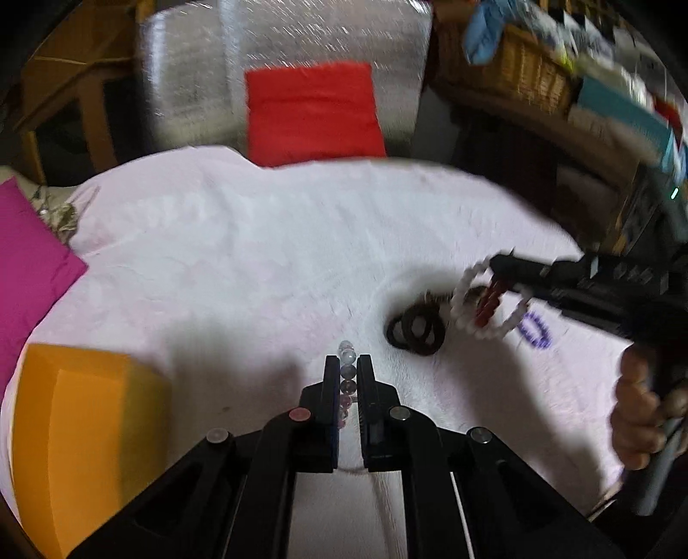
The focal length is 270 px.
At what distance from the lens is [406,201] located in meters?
0.429

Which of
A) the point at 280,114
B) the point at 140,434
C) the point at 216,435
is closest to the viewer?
the point at 216,435

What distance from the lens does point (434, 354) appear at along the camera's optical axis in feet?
0.754

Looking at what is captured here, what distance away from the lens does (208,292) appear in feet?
0.883

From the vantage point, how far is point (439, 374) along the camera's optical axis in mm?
216

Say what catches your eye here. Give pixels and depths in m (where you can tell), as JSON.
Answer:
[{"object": "pale pink blanket", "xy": [258, 258], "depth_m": 0.308}, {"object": "orange box", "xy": [86, 430]}]

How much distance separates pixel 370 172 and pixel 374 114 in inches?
14.35

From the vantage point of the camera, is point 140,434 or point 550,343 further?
point 550,343

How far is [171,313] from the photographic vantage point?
246mm

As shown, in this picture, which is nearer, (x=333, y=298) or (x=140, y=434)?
(x=140, y=434)

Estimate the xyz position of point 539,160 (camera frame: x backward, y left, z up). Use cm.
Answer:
(-63.7, -67.6, 46.7)

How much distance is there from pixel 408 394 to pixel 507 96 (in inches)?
29.14

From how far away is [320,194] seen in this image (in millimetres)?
433

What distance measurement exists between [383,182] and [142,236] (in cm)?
46.8

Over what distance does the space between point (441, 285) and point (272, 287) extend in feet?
0.618

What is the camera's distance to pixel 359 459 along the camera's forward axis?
0.167 metres

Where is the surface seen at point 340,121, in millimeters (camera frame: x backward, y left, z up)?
(-642, 11, 503)

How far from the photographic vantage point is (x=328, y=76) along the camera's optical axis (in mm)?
617
